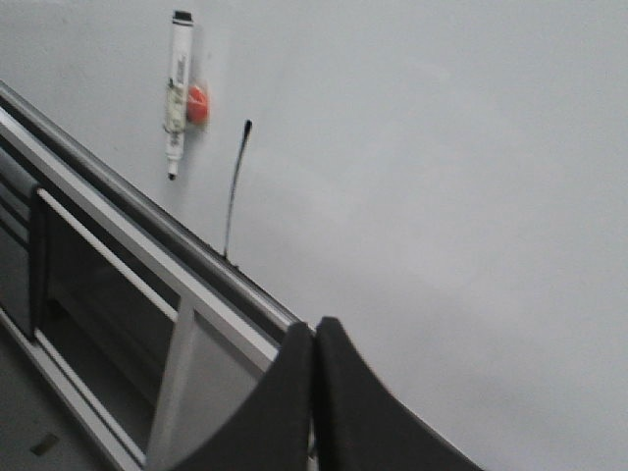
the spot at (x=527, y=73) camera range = 10 inches
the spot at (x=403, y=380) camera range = 13 inches
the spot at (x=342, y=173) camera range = 13 inches
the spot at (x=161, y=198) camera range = 18 inches
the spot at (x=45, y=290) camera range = 28 inches
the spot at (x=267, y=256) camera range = 15 inches
